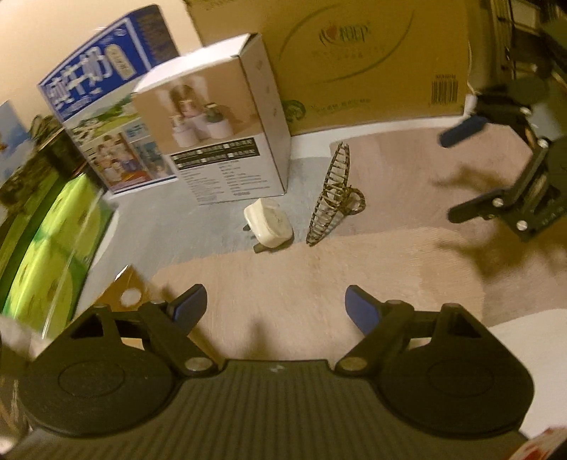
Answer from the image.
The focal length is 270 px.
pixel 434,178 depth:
285 mm
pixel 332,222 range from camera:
284 mm
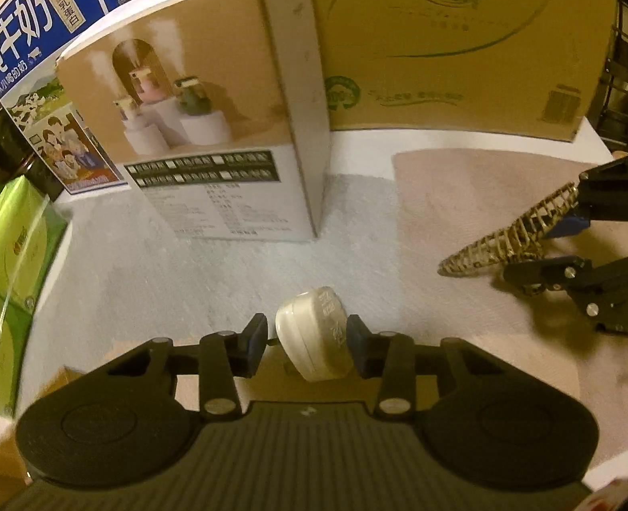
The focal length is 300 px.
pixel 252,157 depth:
154 mm
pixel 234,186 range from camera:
177 mm
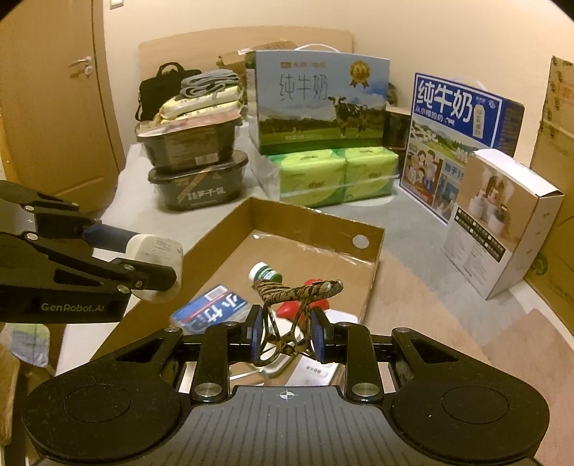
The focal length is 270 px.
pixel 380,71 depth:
426 mm
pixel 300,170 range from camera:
448 mm
